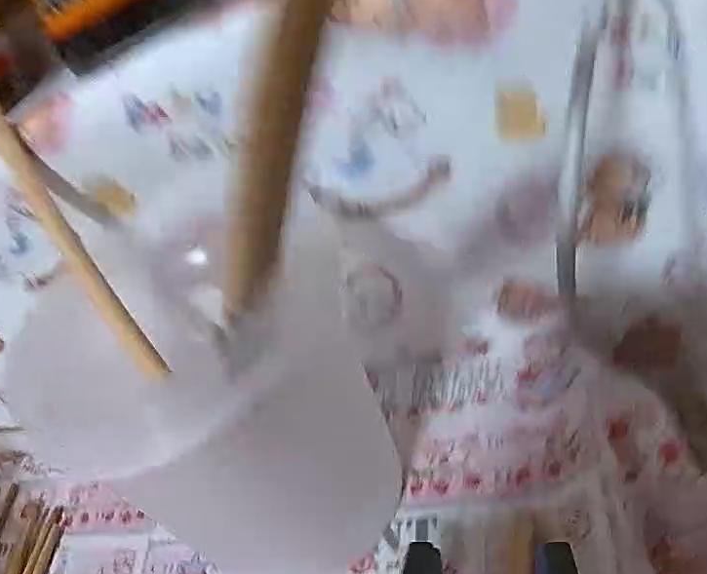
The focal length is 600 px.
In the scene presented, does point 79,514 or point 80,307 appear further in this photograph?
point 79,514

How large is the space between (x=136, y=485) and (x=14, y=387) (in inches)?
2.17

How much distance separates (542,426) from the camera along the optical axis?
0.626 feet

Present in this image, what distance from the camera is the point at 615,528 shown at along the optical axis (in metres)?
0.147

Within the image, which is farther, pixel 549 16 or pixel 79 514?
pixel 79 514

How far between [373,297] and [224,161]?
0.236ft

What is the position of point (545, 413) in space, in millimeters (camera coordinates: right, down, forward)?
(65, 43, 193)

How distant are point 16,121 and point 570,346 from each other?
221 millimetres

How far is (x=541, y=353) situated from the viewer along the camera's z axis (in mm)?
216

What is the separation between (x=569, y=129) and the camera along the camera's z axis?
167 mm

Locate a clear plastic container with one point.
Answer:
(285, 464)

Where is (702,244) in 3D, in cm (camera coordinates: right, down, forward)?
(11.1, -1.8, 17.1)

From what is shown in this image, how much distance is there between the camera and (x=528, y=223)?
18.8 cm

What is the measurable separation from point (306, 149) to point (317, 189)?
0.044 ft

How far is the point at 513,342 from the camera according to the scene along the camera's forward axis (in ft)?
0.731

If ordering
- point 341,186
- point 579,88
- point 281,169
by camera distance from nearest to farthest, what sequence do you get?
point 281,169, point 579,88, point 341,186

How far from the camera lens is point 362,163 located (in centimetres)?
17.6

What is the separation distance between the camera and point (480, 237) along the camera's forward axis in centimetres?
19.3
